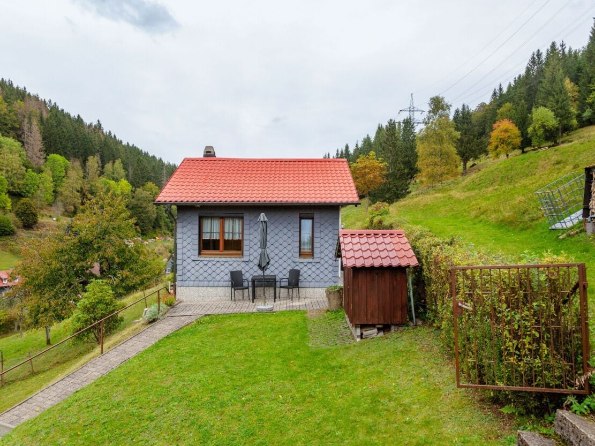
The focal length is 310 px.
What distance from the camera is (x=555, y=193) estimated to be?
45.7ft

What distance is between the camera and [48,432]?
509cm

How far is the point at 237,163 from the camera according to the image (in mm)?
13808

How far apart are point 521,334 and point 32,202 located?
79.7 m

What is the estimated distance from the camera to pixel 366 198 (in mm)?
43786

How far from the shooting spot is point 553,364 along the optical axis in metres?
3.25

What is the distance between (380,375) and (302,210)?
24.3 ft

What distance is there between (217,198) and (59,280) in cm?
995

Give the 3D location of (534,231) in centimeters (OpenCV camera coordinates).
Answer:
(913, 30, 1202)

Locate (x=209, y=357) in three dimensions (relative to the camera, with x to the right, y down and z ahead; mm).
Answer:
(-1971, 3021, 6969)

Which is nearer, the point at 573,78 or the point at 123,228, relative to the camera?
the point at 123,228

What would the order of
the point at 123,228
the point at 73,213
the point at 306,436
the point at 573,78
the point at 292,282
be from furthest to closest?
the point at 73,213
the point at 573,78
the point at 123,228
the point at 292,282
the point at 306,436

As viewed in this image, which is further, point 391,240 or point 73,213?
point 73,213

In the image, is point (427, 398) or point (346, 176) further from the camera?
point (346, 176)

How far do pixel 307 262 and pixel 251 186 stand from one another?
3693 mm

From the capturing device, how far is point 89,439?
4.73 meters

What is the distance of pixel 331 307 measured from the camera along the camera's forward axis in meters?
9.79

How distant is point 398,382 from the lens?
498cm

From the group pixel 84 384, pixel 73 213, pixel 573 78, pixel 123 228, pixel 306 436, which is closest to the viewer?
pixel 306 436

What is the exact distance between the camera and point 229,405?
16.8ft

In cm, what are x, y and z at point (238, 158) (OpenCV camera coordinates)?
(-270, -292, 1407)

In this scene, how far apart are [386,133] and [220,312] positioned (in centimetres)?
4105

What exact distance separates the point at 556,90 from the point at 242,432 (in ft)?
171
